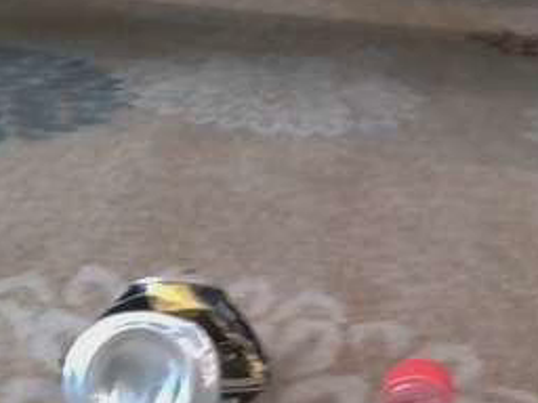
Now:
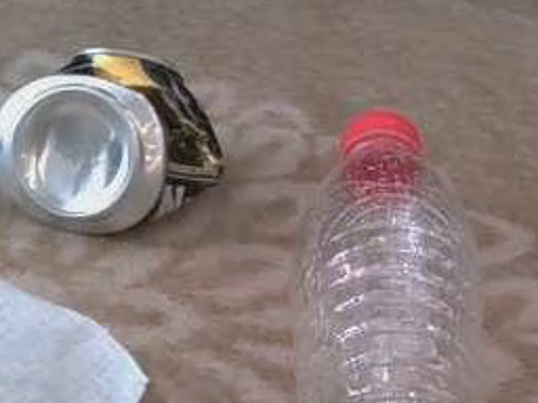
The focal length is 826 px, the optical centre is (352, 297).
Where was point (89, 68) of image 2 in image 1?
[143, 297]
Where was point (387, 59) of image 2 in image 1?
[407, 235]
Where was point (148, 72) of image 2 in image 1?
[196, 295]
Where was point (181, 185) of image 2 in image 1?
[234, 398]
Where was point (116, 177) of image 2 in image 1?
[178, 401]
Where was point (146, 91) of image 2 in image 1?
[196, 315]
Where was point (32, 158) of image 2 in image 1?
[103, 394]
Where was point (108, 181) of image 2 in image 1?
out of view
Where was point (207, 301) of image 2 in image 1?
out of view
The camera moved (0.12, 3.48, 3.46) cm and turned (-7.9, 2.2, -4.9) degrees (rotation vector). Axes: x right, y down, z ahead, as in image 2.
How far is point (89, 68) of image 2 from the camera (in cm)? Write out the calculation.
Same point in image 1: (143, 297)
Lens distortion: small
Corrected for the turn = (143, 297) rotated by (7.9, -2.2, 4.9) degrees = (112, 162)
Disparity in y = 162 - 68 = 94 px
Pixels from centre = 162 - 297 = -135 px
Depth = (focal length * move down - pixels from centre * move ahead) / disparity = (826 * 3.48 - (-135) * 3.46) / 94 = (2874.48 - (-467.1)) / 94 = 3341.58 / 94 = 35.5 cm
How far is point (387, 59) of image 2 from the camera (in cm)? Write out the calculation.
Same point in image 1: (407, 235)
Lens distortion: small
Corrected for the turn = (407, 235) rotated by (7.9, -2.2, 4.9) degrees = (386, 123)
Disparity in y = 123 - 59 = 64 px
Pixels from centre = 123 - 297 = -174 px
Depth = (focal length * move down - pixels from centre * move ahead) / disparity = (826 * 3.48 - (-174) * 3.46) / 64 = (2874.48 - (-602.04)) / 64 = 3476.52 / 64 = 54.3 cm
